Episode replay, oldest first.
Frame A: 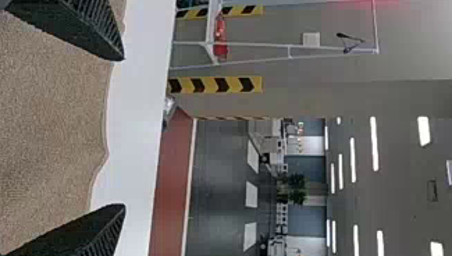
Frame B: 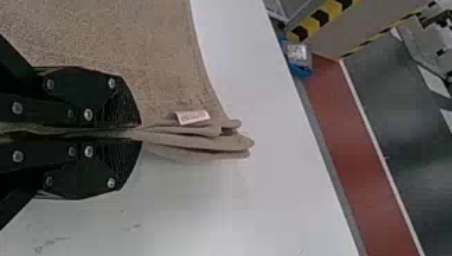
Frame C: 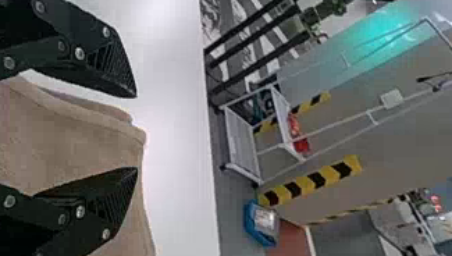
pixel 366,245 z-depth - 14.5 ft.
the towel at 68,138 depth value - 1.0 ft.
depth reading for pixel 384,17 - 7.7 ft.
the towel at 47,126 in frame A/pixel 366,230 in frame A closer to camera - The towel at 47,126 in frame A.
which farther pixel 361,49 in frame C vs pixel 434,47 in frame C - Pixel 361,49 in frame C.
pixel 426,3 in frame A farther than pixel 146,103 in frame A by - 5.2 ft.
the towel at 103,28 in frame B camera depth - 0.8 ft.
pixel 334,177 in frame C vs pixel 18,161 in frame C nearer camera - Pixel 18,161 in frame C.
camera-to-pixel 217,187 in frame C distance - 6.4 ft.
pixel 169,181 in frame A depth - 8.6 ft.
